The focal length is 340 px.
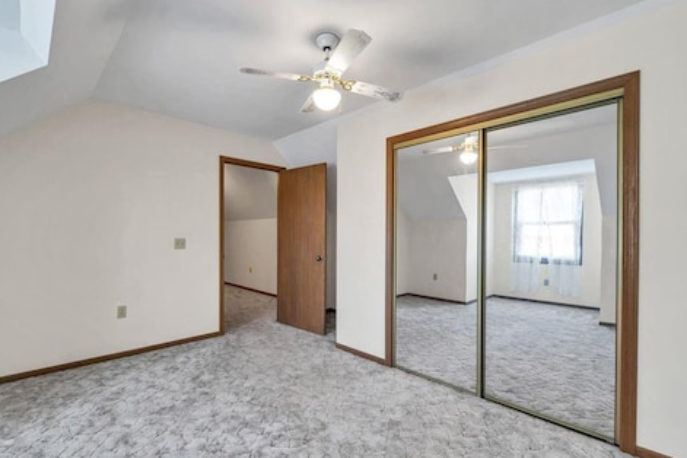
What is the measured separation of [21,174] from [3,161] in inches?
5.3

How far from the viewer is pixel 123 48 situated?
7.11 ft

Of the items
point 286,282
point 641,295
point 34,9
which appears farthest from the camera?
point 286,282

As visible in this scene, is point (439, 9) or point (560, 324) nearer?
point (439, 9)

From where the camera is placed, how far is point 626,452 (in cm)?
184

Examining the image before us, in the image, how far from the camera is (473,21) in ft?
6.43

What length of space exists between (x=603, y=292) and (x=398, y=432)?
59.6 inches

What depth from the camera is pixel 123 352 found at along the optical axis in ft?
9.99

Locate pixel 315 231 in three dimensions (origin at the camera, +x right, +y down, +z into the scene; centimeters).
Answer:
(-34, 3, 391)

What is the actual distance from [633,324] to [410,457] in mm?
1377

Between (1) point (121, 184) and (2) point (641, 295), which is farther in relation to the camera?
(1) point (121, 184)

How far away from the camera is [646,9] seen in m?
1.82

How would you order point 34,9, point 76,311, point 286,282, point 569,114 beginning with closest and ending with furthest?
point 34,9
point 569,114
point 76,311
point 286,282

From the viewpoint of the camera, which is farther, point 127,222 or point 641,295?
point 127,222

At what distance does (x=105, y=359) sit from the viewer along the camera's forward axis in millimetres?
2935

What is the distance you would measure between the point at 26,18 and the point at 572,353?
3.80 m

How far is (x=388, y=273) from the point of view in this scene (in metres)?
2.98

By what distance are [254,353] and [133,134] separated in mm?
2425

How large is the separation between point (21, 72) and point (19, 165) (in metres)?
1.46

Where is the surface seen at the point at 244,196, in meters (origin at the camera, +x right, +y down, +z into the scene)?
(-1.85, -0.60, 6.13)

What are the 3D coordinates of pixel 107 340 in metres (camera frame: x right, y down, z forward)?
(-2.17, 1.02, 2.96)

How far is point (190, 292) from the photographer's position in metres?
3.54

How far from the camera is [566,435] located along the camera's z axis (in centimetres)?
200
